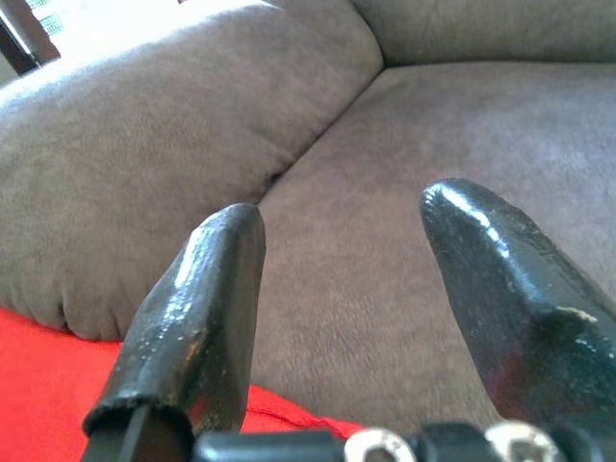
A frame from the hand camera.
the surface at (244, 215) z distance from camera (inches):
3.4
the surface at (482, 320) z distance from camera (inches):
2.8
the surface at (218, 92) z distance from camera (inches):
14.9
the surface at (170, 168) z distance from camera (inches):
12.8
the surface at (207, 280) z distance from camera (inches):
2.5
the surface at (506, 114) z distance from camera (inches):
15.4
